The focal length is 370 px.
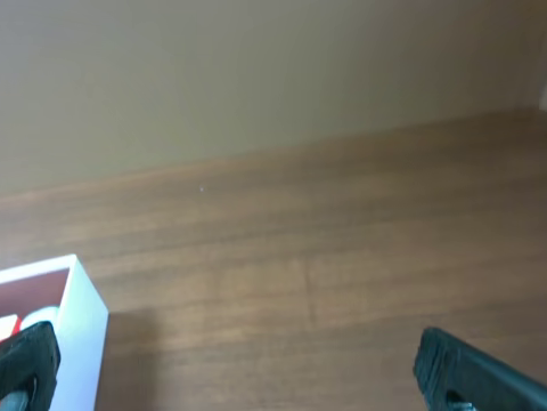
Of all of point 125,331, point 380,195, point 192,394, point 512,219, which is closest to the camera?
point 192,394

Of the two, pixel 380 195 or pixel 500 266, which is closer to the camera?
pixel 500 266

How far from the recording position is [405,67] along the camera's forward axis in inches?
24.45

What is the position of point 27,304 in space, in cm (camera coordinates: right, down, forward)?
(-25.8, 10.4, 36.7)

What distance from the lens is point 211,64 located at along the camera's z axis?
574mm

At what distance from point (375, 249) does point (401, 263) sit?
0.034m

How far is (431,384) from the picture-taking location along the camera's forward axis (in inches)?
3.62

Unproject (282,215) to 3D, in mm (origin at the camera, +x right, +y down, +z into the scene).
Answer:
(11, 13, 517)

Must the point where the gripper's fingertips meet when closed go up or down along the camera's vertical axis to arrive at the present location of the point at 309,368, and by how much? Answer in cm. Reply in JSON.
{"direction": "down", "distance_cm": 11.1}

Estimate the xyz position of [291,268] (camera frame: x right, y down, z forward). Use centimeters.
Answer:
(2.0, 7.4, 43.4)

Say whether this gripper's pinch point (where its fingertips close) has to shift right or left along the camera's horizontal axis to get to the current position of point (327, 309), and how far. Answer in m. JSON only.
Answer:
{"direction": "right", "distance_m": 0.062}

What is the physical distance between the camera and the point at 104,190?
2.055 ft

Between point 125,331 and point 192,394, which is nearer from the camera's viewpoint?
point 192,394

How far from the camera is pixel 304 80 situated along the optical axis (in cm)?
61.0

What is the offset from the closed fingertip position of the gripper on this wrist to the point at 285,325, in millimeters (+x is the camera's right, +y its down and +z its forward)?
(19, 86, 278)

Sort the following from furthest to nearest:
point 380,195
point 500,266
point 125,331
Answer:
point 380,195 → point 500,266 → point 125,331

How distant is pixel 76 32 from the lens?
518 mm

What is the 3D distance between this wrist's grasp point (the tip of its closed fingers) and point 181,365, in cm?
28.8

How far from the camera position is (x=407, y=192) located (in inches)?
20.96

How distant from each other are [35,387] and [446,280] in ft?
1.307

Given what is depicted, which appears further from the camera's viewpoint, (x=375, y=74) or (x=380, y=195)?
(x=375, y=74)

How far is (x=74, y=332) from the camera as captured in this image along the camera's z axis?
30.9 centimetres

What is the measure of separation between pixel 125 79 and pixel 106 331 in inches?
15.25

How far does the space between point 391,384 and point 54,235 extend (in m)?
0.495

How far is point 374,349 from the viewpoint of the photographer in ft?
1.126

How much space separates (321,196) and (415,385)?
11.16 inches

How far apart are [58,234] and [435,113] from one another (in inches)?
26.17
